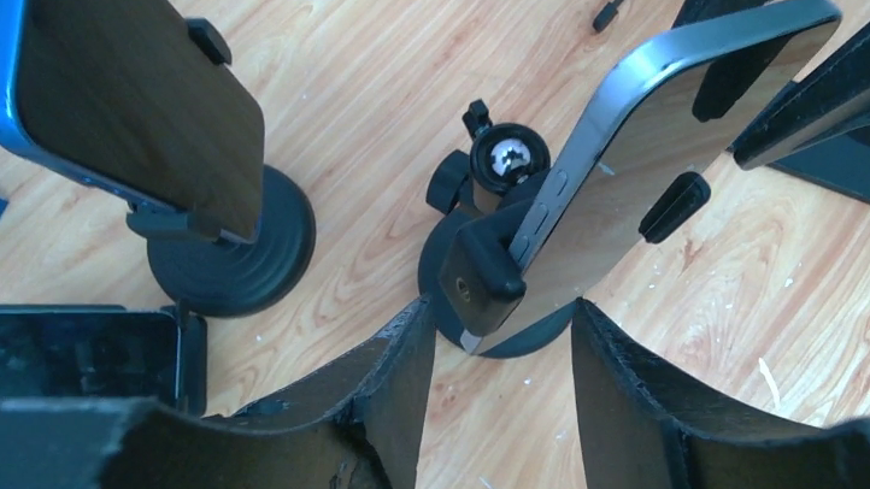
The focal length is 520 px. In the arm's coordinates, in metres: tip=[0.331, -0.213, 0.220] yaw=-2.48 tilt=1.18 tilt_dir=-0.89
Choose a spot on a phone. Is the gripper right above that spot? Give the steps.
Phone: pixel (117, 109)
Going straight down, the gripper lands at: (503, 308)
Gap right in the picture ≈ -0.112 m
Gap up in the picture ≈ 0.053 m
Picture right, in the arm's axes = (cos(yaw), sin(yaw)) = (cos(-2.48), sin(-2.48)) = (-0.789, -0.614)
Picture up, in the arm's axes = (-sin(yaw), cos(yaw)) = (0.614, -0.789)
Move = gap right · picture right + gap up · picture up = -0.112 · (-0.789, -0.614) + 0.053 · (0.614, -0.789) = (0.121, 0.027) m
Target = tip + move = (0.331, -0.213) + (0.121, 0.027) = (0.452, -0.186) m
Length of the move = √(0.121² + 0.027²) = 0.124 m
Lined up (within 0.02 m)? 0.124 ≥ 0.02, so no
